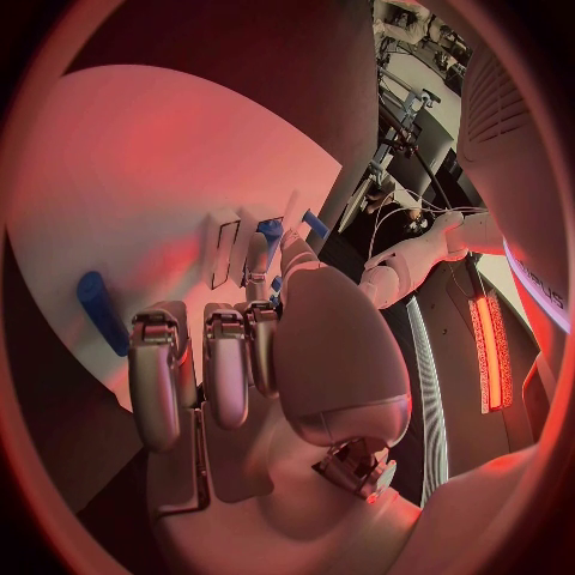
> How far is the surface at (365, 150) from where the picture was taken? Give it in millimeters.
365 millimeters
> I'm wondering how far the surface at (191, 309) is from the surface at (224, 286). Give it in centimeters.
4.4 centimeters
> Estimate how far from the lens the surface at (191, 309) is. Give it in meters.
0.139 meters
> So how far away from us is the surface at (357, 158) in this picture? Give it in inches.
13.6 inches
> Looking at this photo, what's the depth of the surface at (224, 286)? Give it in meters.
0.172 meters
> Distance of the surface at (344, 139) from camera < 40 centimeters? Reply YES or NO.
YES
